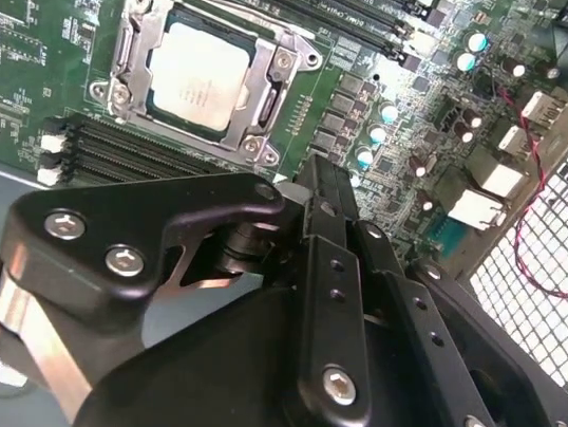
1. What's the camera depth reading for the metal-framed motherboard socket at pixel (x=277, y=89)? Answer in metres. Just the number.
0.205
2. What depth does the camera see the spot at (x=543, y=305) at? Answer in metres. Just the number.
0.167
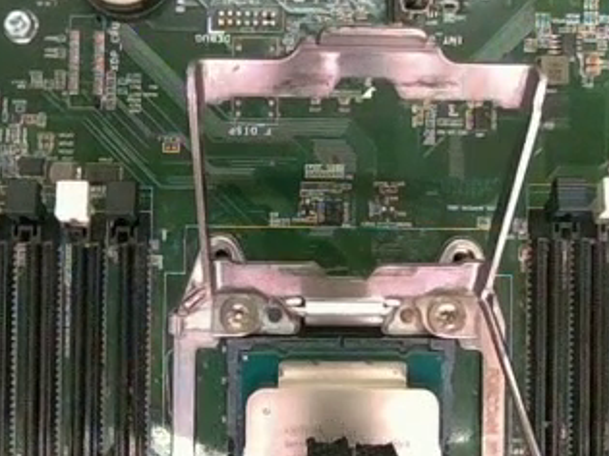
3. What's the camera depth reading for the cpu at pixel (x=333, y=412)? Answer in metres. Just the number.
0.171
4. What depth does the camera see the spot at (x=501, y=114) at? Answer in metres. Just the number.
0.177
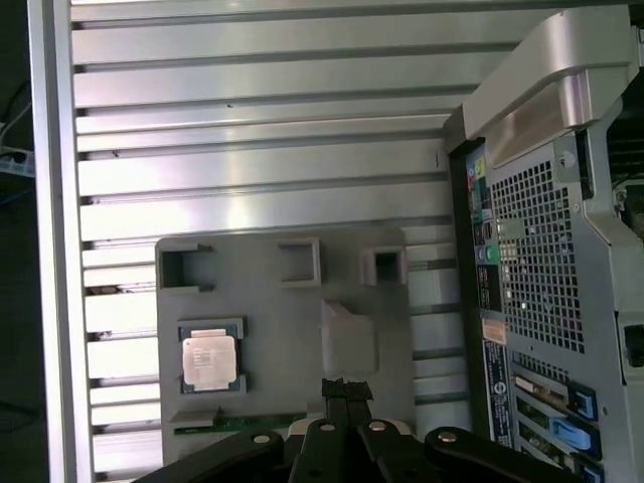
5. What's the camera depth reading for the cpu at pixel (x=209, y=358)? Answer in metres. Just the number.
0.325
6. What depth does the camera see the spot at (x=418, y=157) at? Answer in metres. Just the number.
0.363
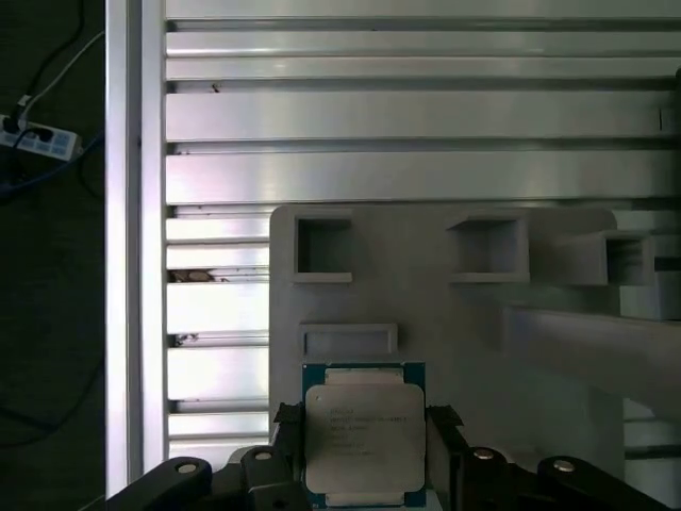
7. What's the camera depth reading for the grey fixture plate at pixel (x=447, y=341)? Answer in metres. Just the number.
0.257
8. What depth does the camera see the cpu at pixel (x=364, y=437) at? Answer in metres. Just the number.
0.143
